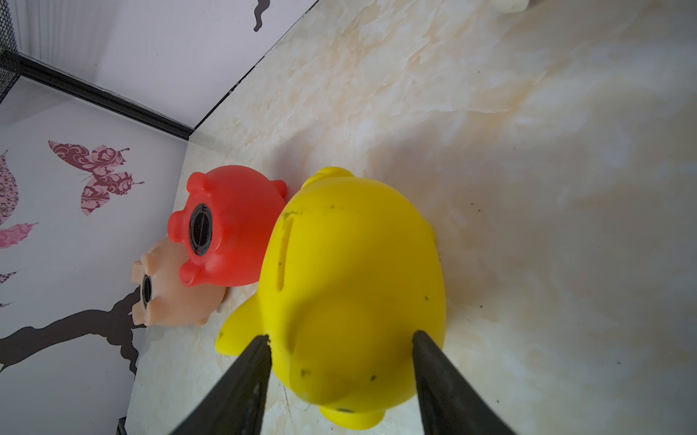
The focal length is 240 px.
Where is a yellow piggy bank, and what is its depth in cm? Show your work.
Pixel: (352, 290)
Edges: (266, 250), (413, 334)
Size in the image = √((413 - 266)² + (334 - 250)²) = 169 px
Real size ≈ 7.3 cm
Distance = focal length · real size / size in the image = 240 · 7.3 / 169 = 10.4 cm
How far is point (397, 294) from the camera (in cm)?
9.7
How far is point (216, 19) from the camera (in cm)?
45.2
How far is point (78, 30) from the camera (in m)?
0.483
